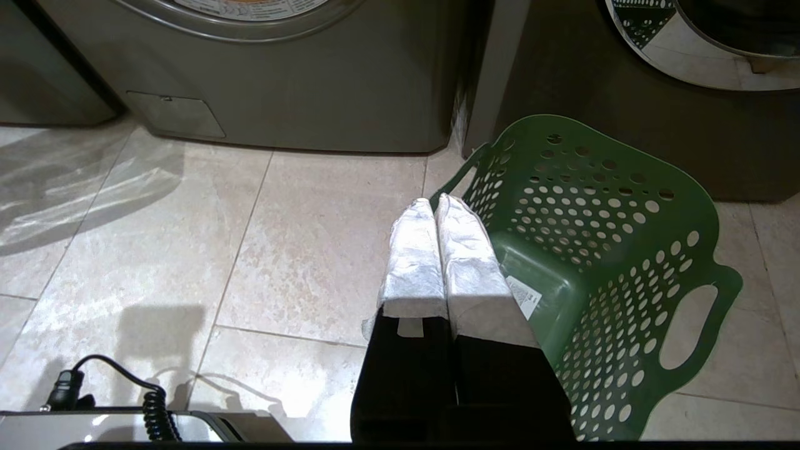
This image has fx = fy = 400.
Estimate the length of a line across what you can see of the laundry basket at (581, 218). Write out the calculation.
True span: about 34.1 cm
Opposite edges: (520, 119), (684, 383)
Span in pixels = sqrt((684 - 520)^2 + (383 - 119)^2) = 311 px
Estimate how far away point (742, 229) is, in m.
0.798
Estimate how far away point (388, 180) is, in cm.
85.6
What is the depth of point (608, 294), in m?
0.655
